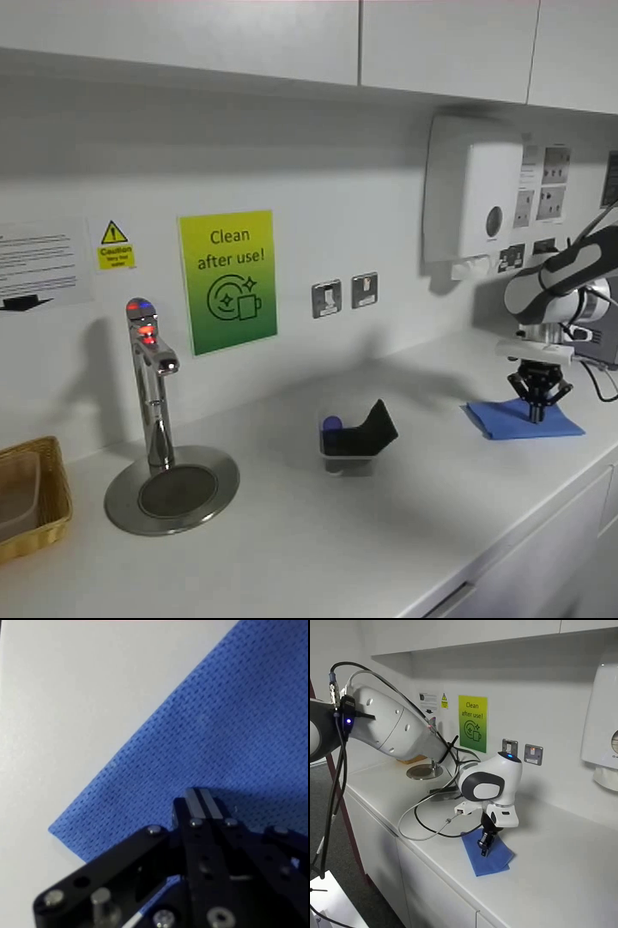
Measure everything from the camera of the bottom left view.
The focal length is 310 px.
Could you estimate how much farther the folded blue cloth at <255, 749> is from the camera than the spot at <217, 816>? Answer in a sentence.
The distance from the camera to the folded blue cloth at <255, 749> minus the distance to the spot at <217, 816> comes out to 1.0 in.
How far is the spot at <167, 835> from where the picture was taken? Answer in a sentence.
In this image, the depth of the spot at <167, 835> is roughly 4.8 in.
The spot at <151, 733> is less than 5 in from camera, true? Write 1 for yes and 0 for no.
0
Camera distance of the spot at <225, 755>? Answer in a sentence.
By my estimate, the spot at <225, 755> is 6.5 in from the camera.
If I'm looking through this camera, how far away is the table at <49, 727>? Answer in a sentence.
The table at <49, 727> lies at roughly 7.0 in from the camera.
